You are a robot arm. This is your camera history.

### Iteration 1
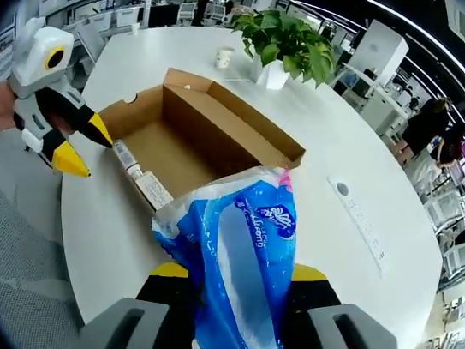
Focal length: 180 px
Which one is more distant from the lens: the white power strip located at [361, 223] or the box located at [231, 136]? white power strip

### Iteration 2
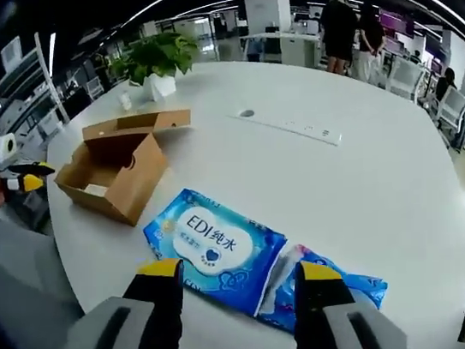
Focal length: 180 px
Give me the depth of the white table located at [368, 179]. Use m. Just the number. 0.272
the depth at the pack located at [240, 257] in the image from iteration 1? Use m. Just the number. 0.074
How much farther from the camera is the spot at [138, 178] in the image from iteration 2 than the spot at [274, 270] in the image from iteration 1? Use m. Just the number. 0.224
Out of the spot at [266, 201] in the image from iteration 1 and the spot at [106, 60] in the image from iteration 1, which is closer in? spot at [266, 201] in the image from iteration 1
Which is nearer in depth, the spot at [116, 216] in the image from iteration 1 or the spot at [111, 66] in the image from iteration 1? spot at [116, 216] in the image from iteration 1
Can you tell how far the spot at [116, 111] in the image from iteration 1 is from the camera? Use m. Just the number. 0.276
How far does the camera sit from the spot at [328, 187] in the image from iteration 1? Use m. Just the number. 0.387
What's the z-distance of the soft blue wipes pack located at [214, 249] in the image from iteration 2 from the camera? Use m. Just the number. 0.202
